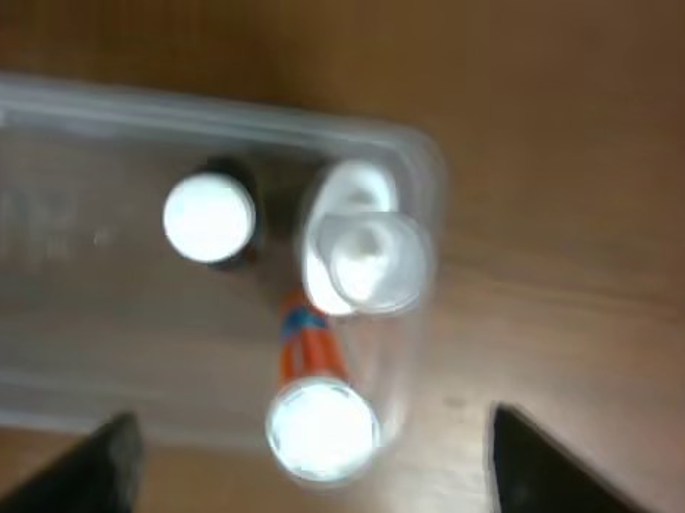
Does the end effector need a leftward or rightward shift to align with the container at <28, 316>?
Left

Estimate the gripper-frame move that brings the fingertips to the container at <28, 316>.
16.3 cm to the left, 7.7 cm down, 17.3 cm forward

